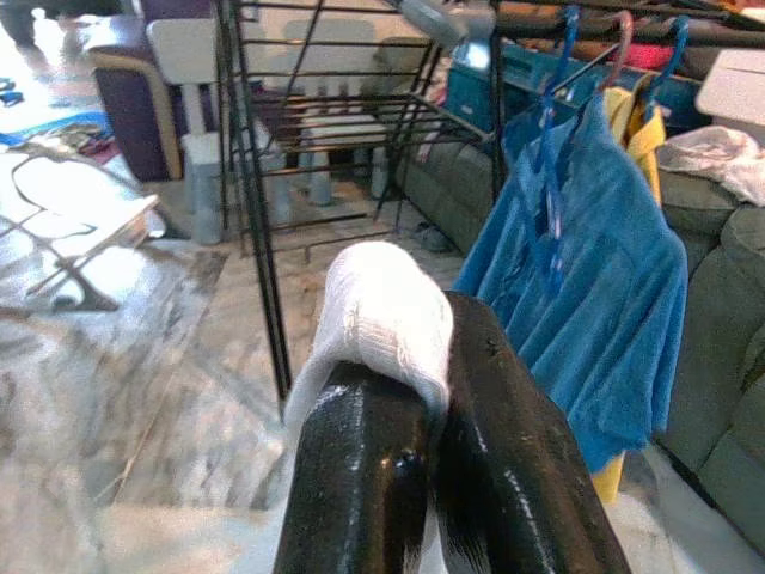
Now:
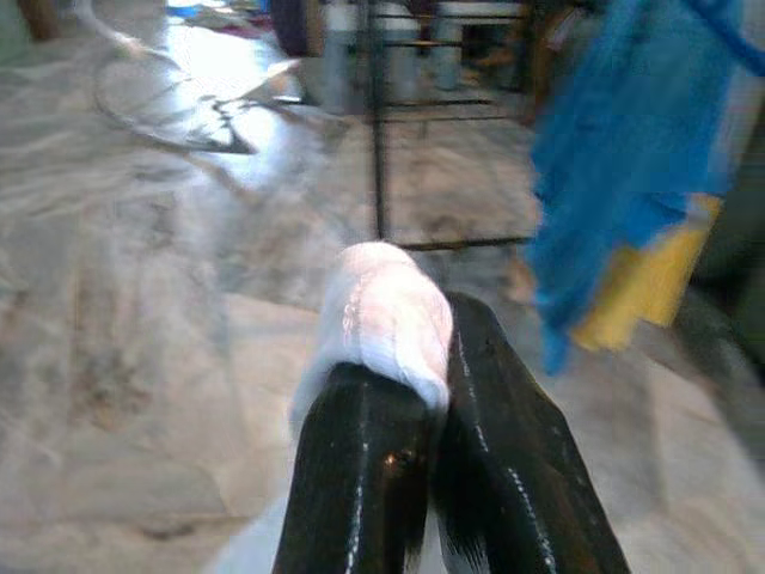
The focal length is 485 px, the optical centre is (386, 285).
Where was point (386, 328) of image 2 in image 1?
moved
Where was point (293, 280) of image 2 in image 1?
[187, 468]
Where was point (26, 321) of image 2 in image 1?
out of view
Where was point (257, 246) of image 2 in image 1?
[134, 430]
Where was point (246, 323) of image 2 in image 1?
[131, 547]
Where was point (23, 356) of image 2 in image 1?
out of view
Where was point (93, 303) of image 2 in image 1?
out of view
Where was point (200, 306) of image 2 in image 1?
[61, 538]
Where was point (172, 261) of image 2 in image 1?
[16, 476]
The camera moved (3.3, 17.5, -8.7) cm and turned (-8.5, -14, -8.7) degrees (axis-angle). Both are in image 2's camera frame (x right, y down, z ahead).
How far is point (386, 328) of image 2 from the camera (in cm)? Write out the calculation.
Same point in image 1: it moved, so can't triangulate
Depth by eye: about 6.4 cm
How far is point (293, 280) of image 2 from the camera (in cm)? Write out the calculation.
Same point in image 1: (187, 468)
Lens distortion: small
Without the rotation = (187, 468) rotated by (8.5, 14, 8.7) degrees = (303, 360)
Shift in y = 360 - 280 = 80 px
Pixels from centre = 360 - 285 = 75 px
Depth = (focal length * move down - pixels from centre * move ahead) / shift = (485 * 17.5 - 75 * (-8.7)) / 80 = (8487.5 - (-652.5)) / 80 = 9140 / 80 = 114.2 cm
